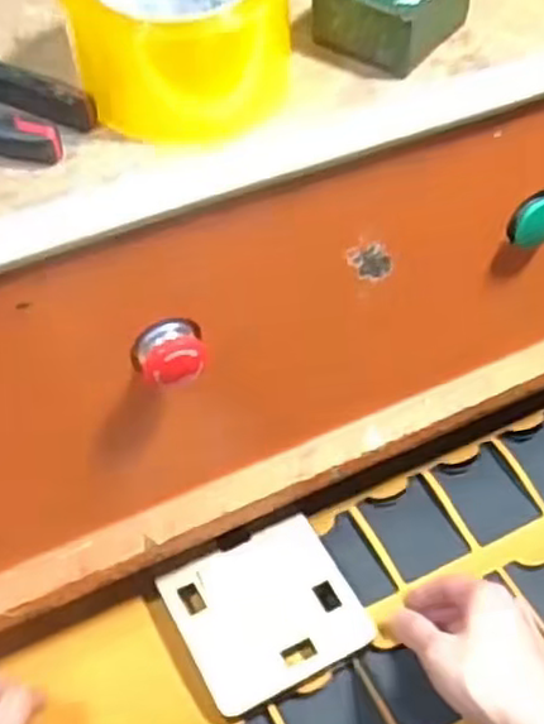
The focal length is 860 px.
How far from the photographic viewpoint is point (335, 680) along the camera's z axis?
62.2 centimetres

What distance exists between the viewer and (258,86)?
1.543 feet

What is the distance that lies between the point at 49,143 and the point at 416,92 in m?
0.20

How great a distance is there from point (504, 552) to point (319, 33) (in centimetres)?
42.1

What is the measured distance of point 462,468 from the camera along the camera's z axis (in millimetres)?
743

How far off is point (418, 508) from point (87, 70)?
434 mm

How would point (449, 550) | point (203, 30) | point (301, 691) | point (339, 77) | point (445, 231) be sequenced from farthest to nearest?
point (449, 550)
point (301, 691)
point (445, 231)
point (339, 77)
point (203, 30)

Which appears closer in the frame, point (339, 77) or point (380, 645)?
point (339, 77)

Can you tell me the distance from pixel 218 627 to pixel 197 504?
9.5cm

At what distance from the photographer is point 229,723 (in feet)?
1.95

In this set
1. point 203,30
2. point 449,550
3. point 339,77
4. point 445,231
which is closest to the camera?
point 203,30

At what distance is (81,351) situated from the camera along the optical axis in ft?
2.35

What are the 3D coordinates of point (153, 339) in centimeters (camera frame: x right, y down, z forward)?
(-6.6, -1.2, 49.9)

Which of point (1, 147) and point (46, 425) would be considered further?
point (46, 425)

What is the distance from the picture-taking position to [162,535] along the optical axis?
608 millimetres

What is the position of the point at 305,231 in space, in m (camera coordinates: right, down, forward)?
(0.021, -0.076, 0.521)

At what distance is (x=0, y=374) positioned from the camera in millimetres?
701

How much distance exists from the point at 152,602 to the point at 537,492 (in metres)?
0.34

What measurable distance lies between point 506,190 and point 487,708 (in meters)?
0.32

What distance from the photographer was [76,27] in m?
0.45

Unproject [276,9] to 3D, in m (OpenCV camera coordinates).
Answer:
(0.003, -0.177, 0.458)

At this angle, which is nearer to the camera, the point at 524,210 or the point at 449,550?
the point at 524,210

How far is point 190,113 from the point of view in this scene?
470 mm
